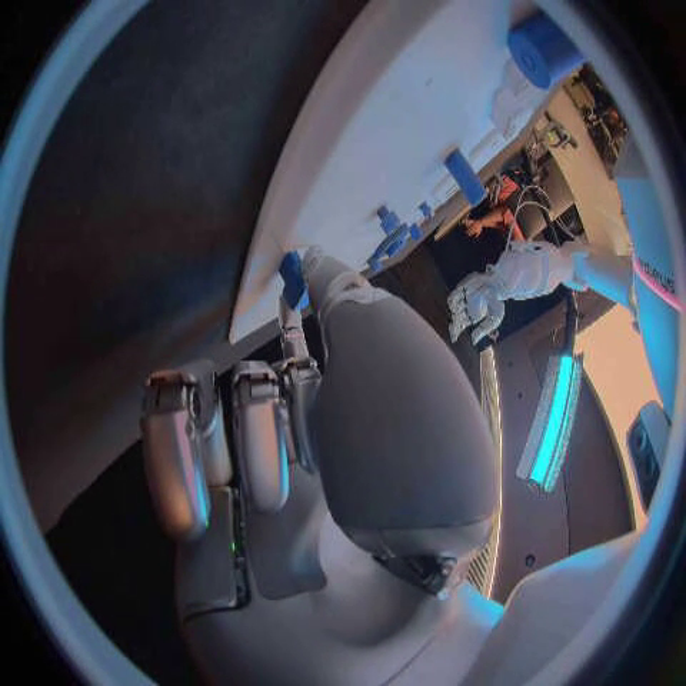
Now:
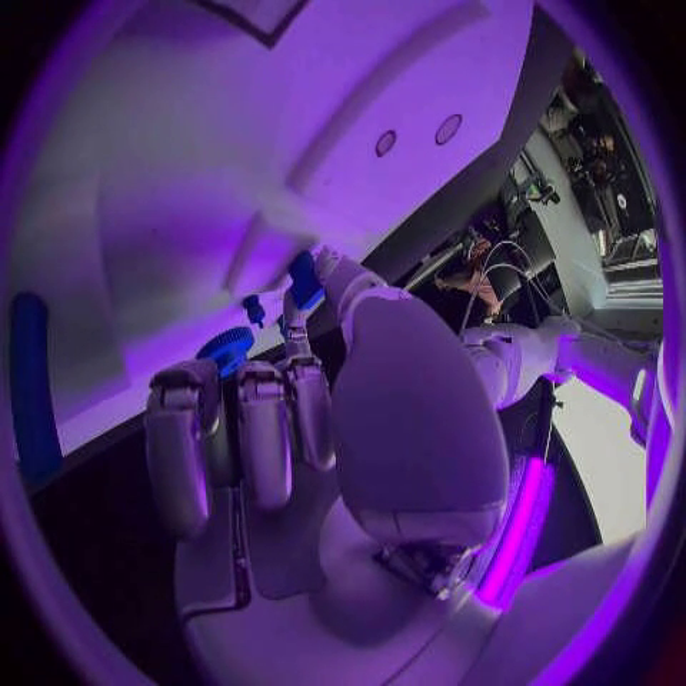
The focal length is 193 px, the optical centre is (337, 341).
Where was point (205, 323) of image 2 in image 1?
[408, 211]
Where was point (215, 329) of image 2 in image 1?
[403, 218]
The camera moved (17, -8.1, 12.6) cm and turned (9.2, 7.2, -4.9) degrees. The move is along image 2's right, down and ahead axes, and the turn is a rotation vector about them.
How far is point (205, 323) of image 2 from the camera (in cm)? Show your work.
Match in image 1: (408, 211)
Lens distortion: too large to triangulate
Depth by eye ≈ 12.3 cm
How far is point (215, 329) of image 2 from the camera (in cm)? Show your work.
Match in image 1: (403, 218)
Lens distortion: too large to triangulate
Depth by eye ≈ 14.0 cm
